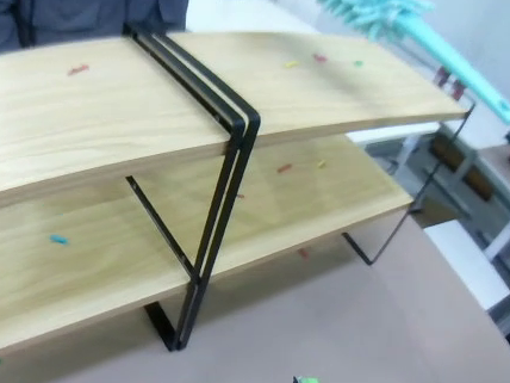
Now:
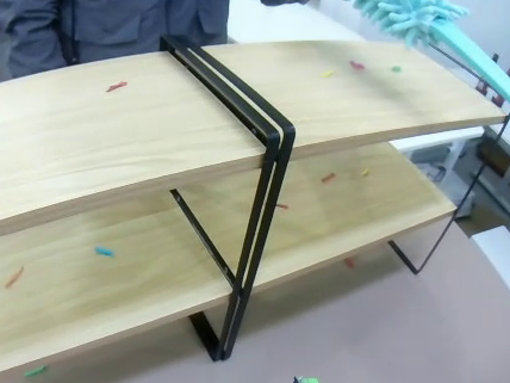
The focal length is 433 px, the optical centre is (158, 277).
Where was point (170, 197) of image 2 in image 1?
[126, 184]
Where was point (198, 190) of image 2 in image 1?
[153, 178]
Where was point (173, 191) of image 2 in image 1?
[129, 178]
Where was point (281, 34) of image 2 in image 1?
[239, 26]
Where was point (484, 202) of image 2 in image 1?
[435, 196]
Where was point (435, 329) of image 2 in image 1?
[390, 319]
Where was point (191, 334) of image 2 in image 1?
[145, 324]
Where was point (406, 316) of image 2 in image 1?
[361, 306]
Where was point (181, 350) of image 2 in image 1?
[135, 340]
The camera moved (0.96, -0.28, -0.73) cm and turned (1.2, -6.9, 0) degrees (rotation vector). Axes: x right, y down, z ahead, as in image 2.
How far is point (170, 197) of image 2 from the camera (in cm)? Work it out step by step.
Match in image 1: (126, 184)
Lens distortion: small
With the camera's turn undone = (126, 184) rotated by (-1.2, 6.9, 0) degrees = (178, 194)
Shift in x = 178 - 170 = 8 px, too small to triangulate
Depth by eye ≈ 54.2 cm
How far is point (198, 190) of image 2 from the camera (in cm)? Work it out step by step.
Match in image 1: (153, 178)
Lens distortion: small
With the camera's turn undone = (153, 178) rotated by (-1.2, 6.9, 0) degrees = (205, 187)
Shift in x = 205 - 198 = 7 px, too small to triangulate
Depth by eye ≈ 54.7 cm
